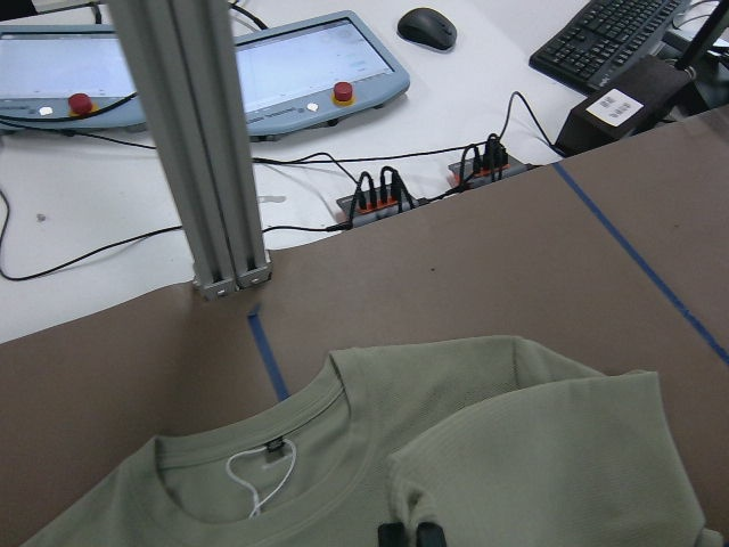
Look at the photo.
Along the depth axis, the point at x=349, y=90 lies beyond the point at x=127, y=443 by 34.6 centimetres.
The camera is separated from the point at x=60, y=46 by 80.2 centimetres.
The real-world distance between the point at x=60, y=46 and the point at x=127, y=443 is approximately 67.6 centimetres.
Of the point at x=206, y=59 and the point at x=242, y=520, the camera is closer to the point at x=206, y=59.
The distance from the camera to the point at x=42, y=130 comes out to 72.0 centimetres.
Straight-line distance, the point at x=456, y=372 to the point at x=206, y=59: 32.0 centimetres.
Measured from the camera, the point at x=456, y=372 is 47.1 centimetres away.
